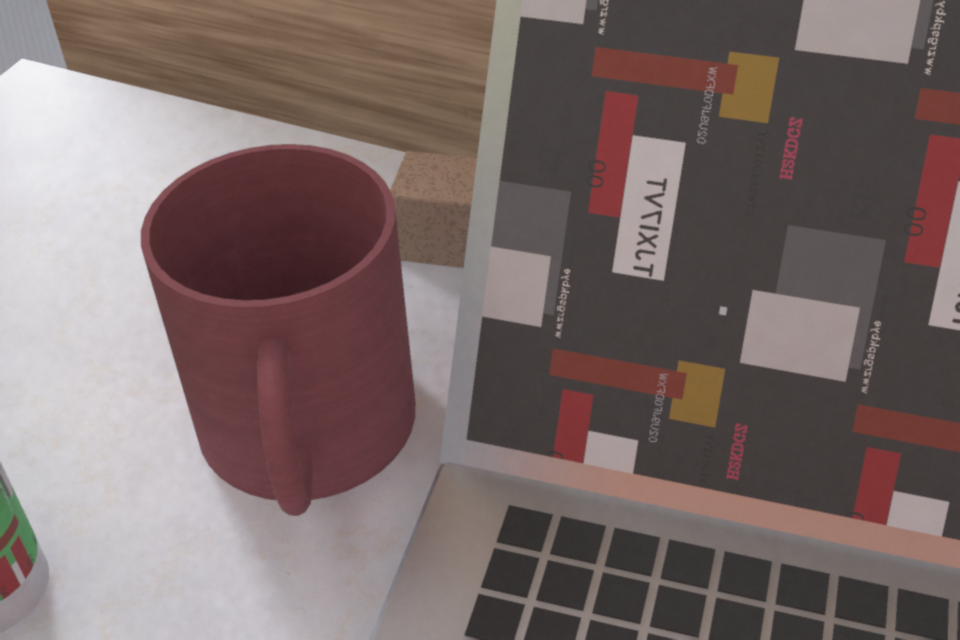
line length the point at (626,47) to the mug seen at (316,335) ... 14.0 centimeters
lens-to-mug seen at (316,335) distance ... 40.5 centimeters
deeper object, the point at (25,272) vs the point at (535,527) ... The point at (25,272)
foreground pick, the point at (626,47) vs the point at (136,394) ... The point at (626,47)
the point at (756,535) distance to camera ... 42.7 centimeters
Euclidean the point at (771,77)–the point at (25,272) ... 34.1 centimeters
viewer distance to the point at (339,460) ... 44.9 centimeters
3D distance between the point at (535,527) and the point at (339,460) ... 7.5 centimeters
